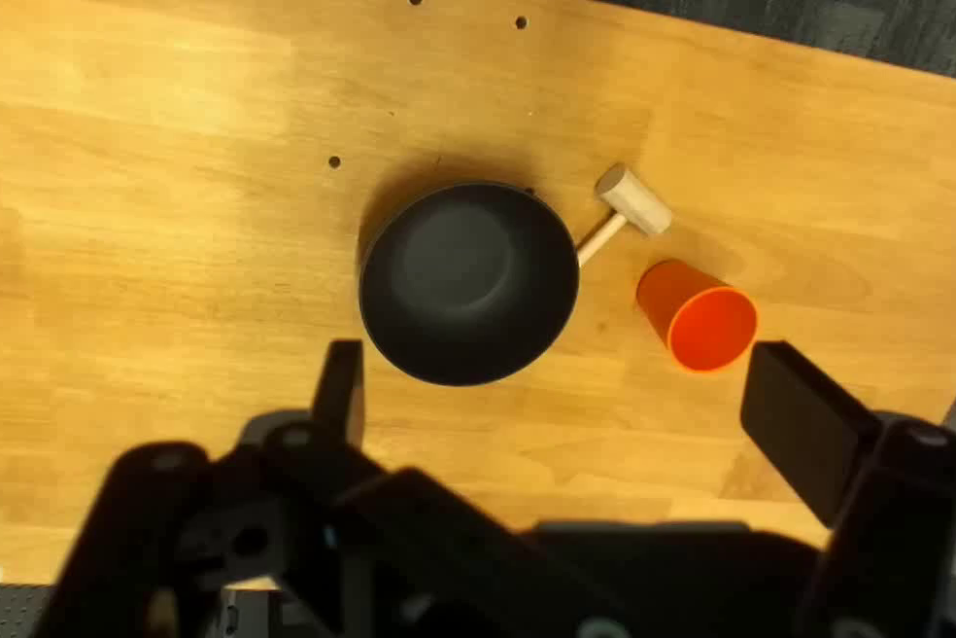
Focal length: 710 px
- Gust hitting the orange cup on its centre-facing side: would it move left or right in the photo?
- right
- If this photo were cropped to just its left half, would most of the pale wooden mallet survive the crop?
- no
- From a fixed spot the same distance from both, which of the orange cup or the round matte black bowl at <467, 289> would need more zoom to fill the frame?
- the orange cup
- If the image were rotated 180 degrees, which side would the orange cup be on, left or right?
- left
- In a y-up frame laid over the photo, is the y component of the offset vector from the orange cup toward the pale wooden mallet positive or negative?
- positive
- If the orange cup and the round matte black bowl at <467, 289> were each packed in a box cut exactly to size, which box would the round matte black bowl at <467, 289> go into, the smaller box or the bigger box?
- the bigger box
